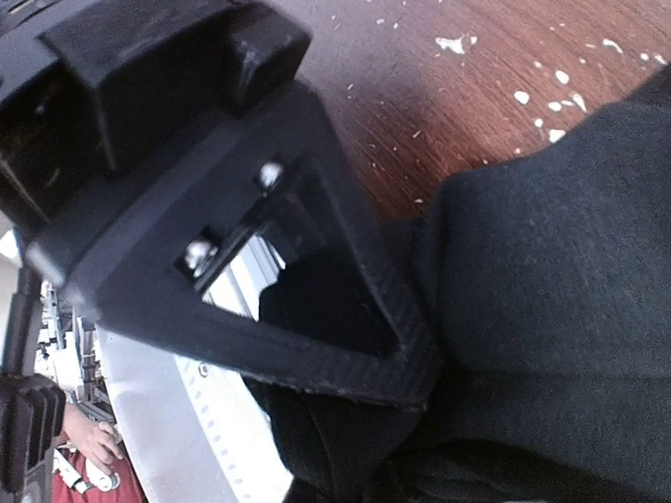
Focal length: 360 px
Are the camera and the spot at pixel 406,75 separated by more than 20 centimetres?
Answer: No.
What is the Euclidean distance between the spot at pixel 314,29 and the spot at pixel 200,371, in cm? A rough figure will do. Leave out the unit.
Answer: 20
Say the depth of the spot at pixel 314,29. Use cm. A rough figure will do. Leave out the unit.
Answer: 14
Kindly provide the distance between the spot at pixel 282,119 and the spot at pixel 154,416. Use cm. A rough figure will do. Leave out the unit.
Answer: 36
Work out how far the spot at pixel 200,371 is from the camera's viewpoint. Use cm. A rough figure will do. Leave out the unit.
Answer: 20
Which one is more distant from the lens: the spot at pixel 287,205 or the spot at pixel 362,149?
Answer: spot at pixel 362,149
